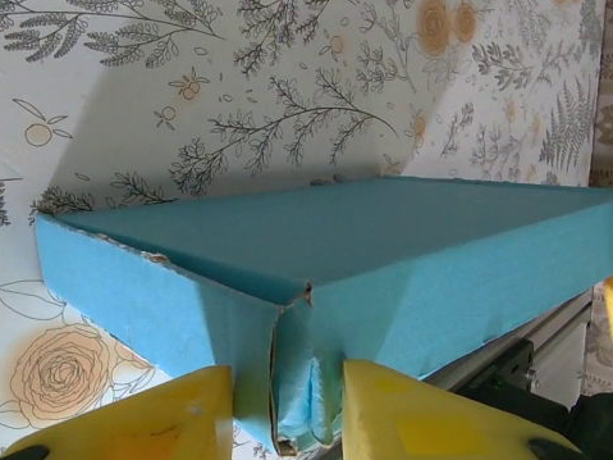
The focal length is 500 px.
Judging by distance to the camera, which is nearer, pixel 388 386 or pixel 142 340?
pixel 388 386

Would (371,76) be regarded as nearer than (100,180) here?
No

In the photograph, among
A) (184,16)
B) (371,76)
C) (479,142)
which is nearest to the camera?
(184,16)

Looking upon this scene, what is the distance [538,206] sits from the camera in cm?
18.4

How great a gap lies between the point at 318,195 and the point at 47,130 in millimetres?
112

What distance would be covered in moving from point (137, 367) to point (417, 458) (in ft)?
0.572

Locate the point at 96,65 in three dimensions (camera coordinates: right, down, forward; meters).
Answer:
(-0.078, -0.060, 0.176)

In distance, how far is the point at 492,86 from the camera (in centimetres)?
39.4

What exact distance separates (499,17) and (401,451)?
0.400m

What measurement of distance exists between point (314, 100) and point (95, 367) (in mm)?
163

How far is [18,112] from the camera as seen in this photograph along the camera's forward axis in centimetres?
16.1

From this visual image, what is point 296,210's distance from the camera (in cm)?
18.4

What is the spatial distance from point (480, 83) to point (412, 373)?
31.5 cm

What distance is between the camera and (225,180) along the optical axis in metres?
0.227

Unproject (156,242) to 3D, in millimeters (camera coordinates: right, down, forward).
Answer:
(-40, 3, 132)

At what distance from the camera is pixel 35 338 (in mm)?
178

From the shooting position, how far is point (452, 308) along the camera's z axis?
13.0 centimetres

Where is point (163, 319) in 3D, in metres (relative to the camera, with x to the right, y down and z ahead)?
(-0.035, 0.022, 0.121)

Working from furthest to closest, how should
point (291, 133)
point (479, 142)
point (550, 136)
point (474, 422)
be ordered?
1. point (550, 136)
2. point (479, 142)
3. point (291, 133)
4. point (474, 422)

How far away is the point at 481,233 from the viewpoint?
14.3 centimetres

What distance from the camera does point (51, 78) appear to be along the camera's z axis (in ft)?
0.546

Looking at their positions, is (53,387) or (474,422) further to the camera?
(53,387)

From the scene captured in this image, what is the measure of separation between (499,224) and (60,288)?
0.473 ft
